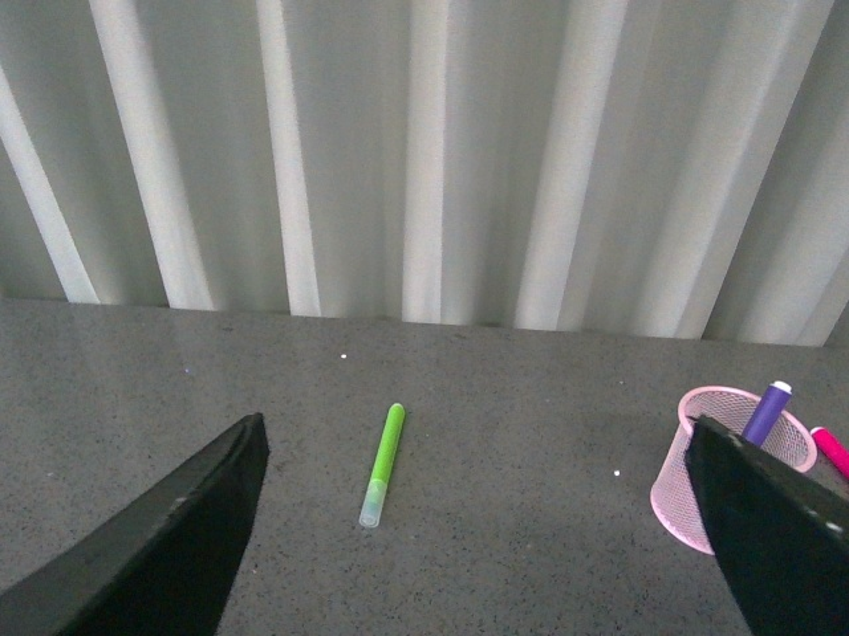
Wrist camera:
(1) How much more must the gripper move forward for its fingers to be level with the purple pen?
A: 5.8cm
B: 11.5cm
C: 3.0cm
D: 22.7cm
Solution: D
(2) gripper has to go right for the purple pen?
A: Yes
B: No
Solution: A
